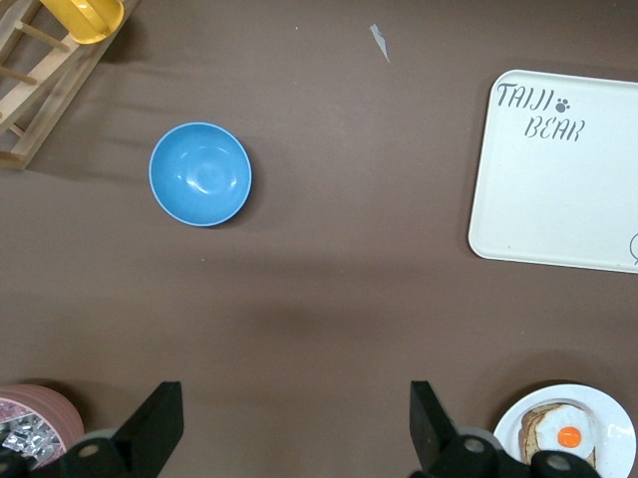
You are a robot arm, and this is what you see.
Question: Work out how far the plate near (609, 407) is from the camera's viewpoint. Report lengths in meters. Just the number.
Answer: 0.580

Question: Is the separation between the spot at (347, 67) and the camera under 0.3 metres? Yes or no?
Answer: no

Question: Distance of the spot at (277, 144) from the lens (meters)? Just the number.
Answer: 0.547

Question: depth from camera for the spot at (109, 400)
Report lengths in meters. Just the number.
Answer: 0.608

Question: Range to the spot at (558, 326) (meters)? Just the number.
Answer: 0.587

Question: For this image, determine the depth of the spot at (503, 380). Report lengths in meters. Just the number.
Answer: 0.601

